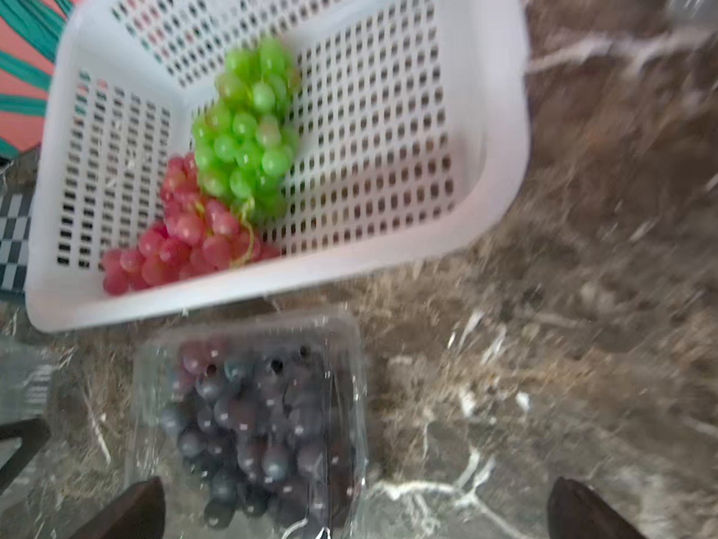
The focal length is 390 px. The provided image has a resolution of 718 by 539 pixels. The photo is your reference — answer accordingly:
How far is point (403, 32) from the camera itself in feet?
0.951

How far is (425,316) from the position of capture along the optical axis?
25.2cm

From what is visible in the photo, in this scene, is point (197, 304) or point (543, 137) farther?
point (543, 137)

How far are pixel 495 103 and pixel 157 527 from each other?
0.163 meters

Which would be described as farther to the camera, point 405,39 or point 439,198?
point 405,39

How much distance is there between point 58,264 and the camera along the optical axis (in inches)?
11.58

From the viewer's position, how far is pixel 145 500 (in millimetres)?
86

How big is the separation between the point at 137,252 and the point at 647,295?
0.324m

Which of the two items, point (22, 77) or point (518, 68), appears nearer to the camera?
point (518, 68)

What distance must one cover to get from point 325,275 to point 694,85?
214 mm

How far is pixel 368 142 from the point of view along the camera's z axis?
287 millimetres

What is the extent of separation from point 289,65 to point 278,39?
0.047 metres

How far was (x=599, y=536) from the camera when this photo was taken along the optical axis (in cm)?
7.6

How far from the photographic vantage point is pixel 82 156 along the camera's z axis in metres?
0.322

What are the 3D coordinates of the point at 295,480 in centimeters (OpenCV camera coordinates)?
(-3.2, 10.1, 19.7)

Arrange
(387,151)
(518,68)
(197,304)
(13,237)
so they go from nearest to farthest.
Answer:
(518,68)
(197,304)
(387,151)
(13,237)

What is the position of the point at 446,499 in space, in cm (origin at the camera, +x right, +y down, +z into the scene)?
(5.1, 12.4, 22.6)

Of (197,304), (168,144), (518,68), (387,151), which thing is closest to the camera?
(518,68)

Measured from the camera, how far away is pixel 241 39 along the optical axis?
33.7 cm

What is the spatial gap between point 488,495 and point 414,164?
0.194 metres

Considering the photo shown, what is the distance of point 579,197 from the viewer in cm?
22.3

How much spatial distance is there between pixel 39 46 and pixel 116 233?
0.278 meters

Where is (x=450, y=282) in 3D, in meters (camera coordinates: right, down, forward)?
(0.058, 0.008, 0.249)
